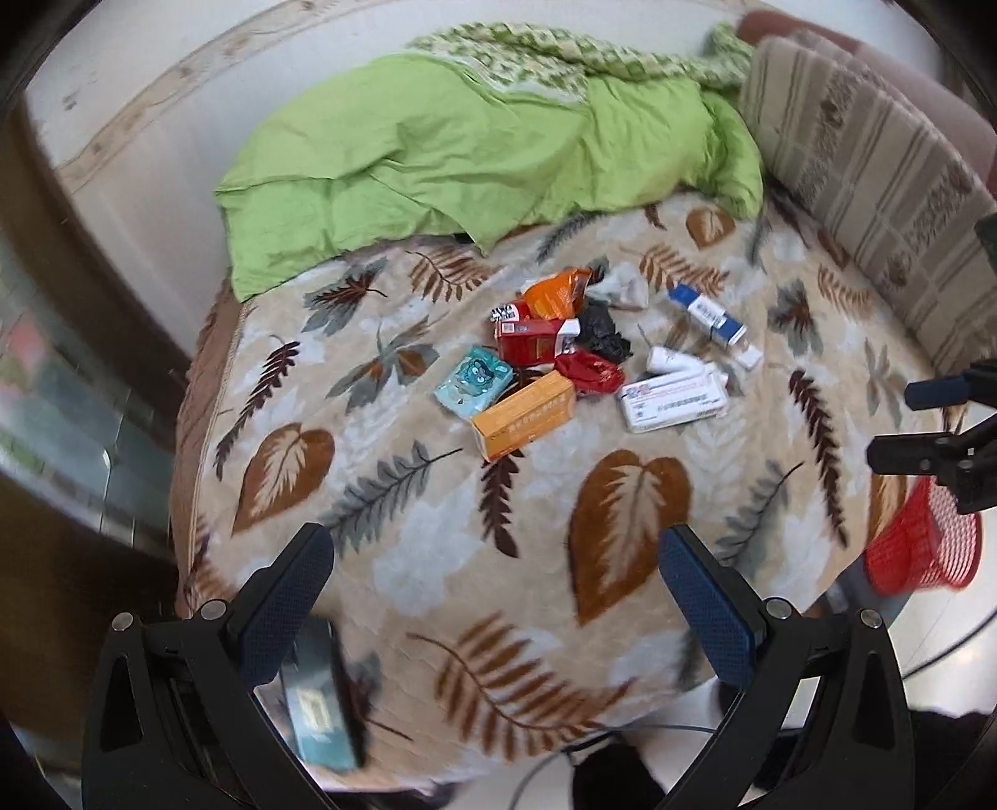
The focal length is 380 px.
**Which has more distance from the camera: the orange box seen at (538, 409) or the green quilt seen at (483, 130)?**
the green quilt

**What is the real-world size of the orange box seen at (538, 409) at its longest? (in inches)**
4.3 inches

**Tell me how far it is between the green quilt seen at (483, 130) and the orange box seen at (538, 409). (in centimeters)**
45.1 centimeters

